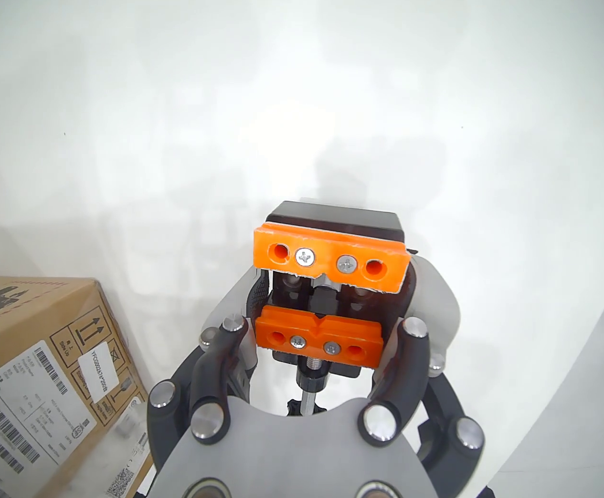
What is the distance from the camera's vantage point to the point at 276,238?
0.275 feet

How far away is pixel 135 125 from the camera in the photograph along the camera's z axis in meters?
0.16

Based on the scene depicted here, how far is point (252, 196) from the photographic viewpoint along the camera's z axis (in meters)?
0.16

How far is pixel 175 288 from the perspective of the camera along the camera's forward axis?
0.20 metres

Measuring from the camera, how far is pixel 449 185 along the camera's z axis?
0.14 m

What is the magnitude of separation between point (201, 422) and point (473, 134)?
0.18 meters

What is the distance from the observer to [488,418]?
0.664 ft

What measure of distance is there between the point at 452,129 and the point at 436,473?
0.509ft

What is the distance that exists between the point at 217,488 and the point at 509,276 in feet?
0.64

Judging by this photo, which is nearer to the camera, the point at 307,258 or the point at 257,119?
the point at 307,258

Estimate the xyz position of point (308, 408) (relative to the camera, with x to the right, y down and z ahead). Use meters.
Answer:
(0.003, 0.089, 0.126)

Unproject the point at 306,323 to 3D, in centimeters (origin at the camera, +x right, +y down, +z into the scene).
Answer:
(0.2, 3.3, 9.9)

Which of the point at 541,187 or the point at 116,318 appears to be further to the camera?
the point at 116,318

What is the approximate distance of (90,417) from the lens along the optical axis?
0.20m

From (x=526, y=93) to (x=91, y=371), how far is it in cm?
38.5

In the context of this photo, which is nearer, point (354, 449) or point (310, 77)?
point (354, 449)

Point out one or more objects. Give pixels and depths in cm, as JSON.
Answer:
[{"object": "small vise", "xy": [330, 255], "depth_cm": 8.2}]

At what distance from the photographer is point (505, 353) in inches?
6.94
